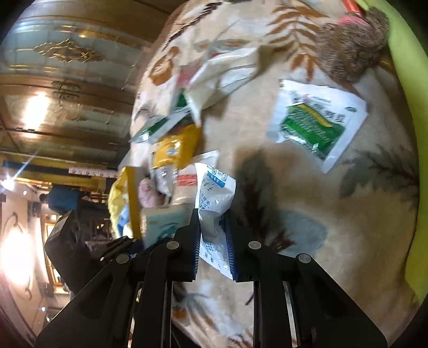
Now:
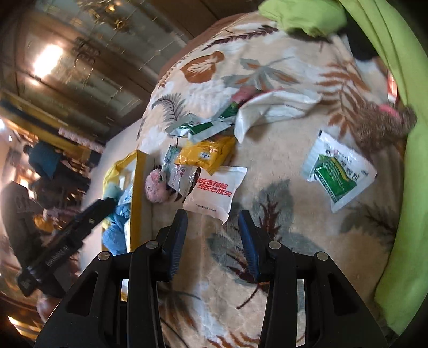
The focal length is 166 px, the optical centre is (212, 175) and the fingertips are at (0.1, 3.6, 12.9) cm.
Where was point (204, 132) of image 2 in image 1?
[161, 129]
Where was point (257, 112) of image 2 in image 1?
[207, 89]
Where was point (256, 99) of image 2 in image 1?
[196, 76]
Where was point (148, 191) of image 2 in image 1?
[142, 202]
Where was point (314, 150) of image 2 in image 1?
[279, 104]
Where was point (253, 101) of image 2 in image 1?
[195, 79]
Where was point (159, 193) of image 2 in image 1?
[152, 200]
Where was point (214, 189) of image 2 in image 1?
[191, 182]
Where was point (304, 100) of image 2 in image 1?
[244, 55]
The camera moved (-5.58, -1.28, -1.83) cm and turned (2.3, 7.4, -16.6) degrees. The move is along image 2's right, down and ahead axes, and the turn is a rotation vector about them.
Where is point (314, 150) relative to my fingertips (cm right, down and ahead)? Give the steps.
Same point in image 1: (279, 104)
Lens distortion: too large to triangulate
Depth by eye ≈ 15.7 cm
Right of the camera ≈ 11.4 cm
Down from the camera ≈ -2.8 cm
Offset = (right, down, depth) − fingertips = (11.4, -2.8, 15.7) − (0.1, 3.6, 12.9) = (11.3, -6.4, 2.8) cm
Between the fingers? no
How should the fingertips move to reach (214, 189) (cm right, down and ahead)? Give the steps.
Same point in image 1: (191, 182)
Lens distortion: small
Corrected for the turn = (191, 182) rotated by (-2.3, -7.4, 16.6) degrees = (167, 179)
Shift in x = 167 − 214 = -47 px
Pixels from centre = 167 − 212 = -45 px
Depth = (focal length × move right − pixels from centre × move ahead) / shift = (166 × (-5.58) − (-45) × (-1.83)) / (-47) = (-926.28 − 82.35) / (-47) = -1008.63 / (-47) = 21.5 cm
Right of the camera = (x − centre x) × depth / focal length = (214 − 212) × 21.5 / 166 = 0.3 cm
Down from the camera = (y − centre y) × depth / focal length = (189 − 175) × 21.5 / 166 = 1.8 cm
Offset = (right, down, depth) − fingertips = (0.3, 1.8, 21.5) − (0.1, 3.6, 12.9) = (0.2, -1.8, 8.6) cm
Between the fingers? no
